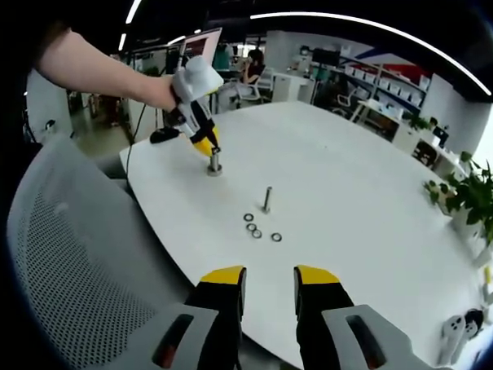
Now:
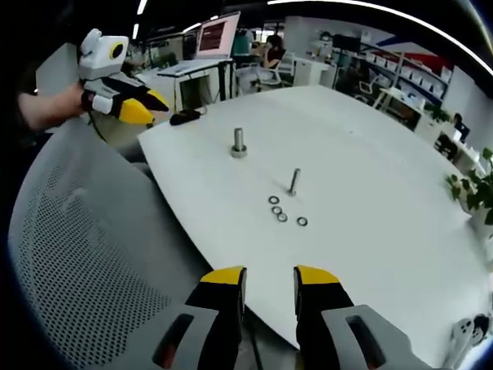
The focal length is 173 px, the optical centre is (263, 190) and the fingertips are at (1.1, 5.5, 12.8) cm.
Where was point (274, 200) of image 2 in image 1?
[249, 217]
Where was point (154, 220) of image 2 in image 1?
[134, 236]
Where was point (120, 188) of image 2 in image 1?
[102, 204]
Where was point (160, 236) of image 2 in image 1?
[140, 251]
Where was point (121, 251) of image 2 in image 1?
[104, 264]
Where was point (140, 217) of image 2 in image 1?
[121, 232]
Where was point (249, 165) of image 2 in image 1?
[224, 184]
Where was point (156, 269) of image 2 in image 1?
[138, 282]
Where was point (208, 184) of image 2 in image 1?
[185, 203]
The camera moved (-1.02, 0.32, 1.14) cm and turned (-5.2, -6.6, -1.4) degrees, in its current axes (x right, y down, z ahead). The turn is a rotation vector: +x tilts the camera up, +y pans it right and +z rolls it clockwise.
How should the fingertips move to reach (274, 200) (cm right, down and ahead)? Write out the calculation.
In image 1: (249, 217)
Lens distortion: small
Without the rotation = (249, 217) rotated by (5.2, 6.6, 1.4) degrees = (269, 201)
Parallax in x = 269 - 274 = -5 px, too small to triangulate
Estimated depth ≈ 30.8 cm
Right of the camera ≈ 2.1 cm
Down from the camera ≈ 1.7 cm
Offset = (right, down, depth) - fingertips = (2.1, 1.7, 30.8) - (1.1, 5.5, 12.8) = (1.0, -3.8, 18.0) cm
If I closed now, would that point be between the fingertips? no
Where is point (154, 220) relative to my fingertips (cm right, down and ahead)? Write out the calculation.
In image 1: (134, 236)
Lens distortion: too large to triangulate
Estimated depth ≈ 25.1 cm
Right of the camera ≈ -18.7 cm
Down from the camera ≈ 5.1 cm
Offset = (right, down, depth) - fingertips = (-18.7, 5.1, 25.1) - (1.1, 5.5, 12.8) = (-19.8, -0.4, 12.3) cm
If I closed now, would that point be between the fingertips? no
